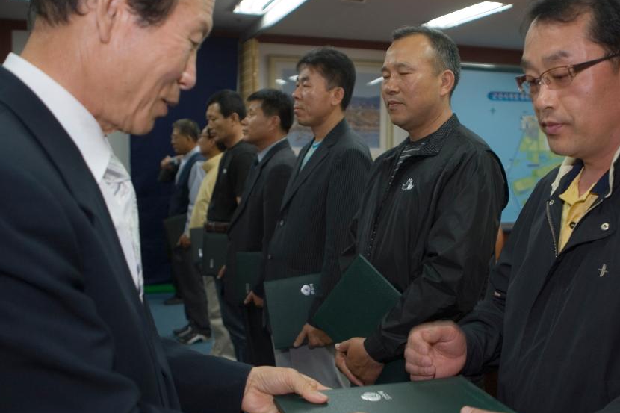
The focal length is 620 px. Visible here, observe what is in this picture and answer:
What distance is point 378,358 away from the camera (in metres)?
2.04

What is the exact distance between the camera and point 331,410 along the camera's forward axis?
120 centimetres

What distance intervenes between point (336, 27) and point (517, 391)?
7.01m

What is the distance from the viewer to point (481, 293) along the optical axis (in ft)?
6.95

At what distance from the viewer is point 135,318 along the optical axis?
87 cm

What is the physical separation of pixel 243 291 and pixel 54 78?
2.61 m

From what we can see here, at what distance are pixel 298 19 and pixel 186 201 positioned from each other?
2.63 m

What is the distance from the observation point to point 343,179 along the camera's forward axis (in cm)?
285

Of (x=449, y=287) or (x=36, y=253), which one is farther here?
(x=449, y=287)

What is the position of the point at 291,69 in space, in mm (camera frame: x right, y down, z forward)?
(-246, -1865, 8397)

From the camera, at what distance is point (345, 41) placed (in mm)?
8613

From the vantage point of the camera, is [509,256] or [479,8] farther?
[479,8]

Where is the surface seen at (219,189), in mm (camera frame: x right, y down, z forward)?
(-667, -128, 4615)

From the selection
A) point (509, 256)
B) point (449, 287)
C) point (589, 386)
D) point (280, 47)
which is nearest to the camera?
point (589, 386)

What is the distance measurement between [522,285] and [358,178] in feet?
4.96

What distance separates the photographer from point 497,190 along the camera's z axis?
2.12m

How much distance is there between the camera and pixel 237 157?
4.48 m

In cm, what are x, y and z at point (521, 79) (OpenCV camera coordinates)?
(55, -33, 161)

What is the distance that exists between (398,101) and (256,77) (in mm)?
5976

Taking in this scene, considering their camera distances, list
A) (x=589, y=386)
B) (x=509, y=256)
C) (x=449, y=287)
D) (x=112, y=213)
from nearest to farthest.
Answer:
(x=112, y=213), (x=589, y=386), (x=509, y=256), (x=449, y=287)

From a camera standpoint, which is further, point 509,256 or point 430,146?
point 430,146

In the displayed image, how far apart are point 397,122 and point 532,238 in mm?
1101

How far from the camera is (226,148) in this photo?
5019mm
